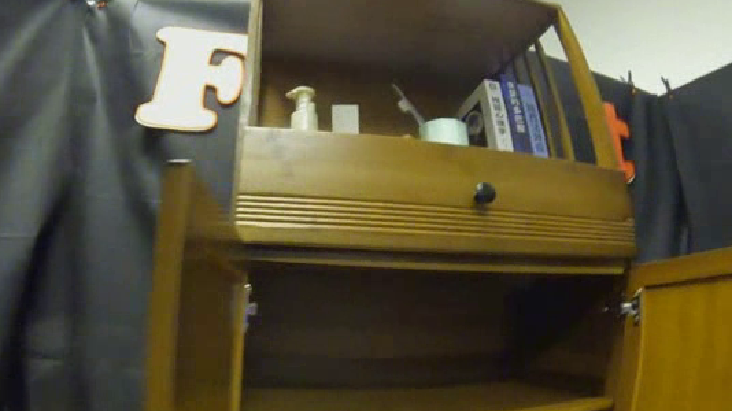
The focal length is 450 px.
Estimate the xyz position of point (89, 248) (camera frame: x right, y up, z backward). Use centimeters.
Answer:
(-52.4, -8.7, -71.4)

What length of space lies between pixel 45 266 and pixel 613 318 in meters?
0.958

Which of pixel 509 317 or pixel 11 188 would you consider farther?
pixel 509 317

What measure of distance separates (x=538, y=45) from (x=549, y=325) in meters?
0.621

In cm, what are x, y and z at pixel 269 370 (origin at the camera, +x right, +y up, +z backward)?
(-16.1, -33.2, -71.1)

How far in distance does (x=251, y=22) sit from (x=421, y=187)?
35.3cm

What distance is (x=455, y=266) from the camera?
47.3cm

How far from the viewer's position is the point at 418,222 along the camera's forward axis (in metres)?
0.473

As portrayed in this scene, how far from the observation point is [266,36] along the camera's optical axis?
829mm

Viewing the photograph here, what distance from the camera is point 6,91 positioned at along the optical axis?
0.530 m

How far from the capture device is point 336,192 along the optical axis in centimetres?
46.2

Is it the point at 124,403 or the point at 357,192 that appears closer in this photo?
the point at 357,192

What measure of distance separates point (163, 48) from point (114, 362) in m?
0.794

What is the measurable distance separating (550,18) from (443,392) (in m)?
0.819

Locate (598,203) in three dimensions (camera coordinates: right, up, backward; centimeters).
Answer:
(32.9, 1.1, -55.5)

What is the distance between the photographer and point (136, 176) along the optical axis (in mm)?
797

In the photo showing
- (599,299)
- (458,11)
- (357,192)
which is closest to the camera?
(357,192)

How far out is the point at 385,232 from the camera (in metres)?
0.458

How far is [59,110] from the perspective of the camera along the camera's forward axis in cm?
67.6

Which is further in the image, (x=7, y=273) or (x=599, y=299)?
(x=599, y=299)

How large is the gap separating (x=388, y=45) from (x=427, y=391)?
75.5 cm

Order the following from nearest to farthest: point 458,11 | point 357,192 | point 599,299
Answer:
point 357,192 → point 599,299 → point 458,11

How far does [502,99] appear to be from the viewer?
826 mm
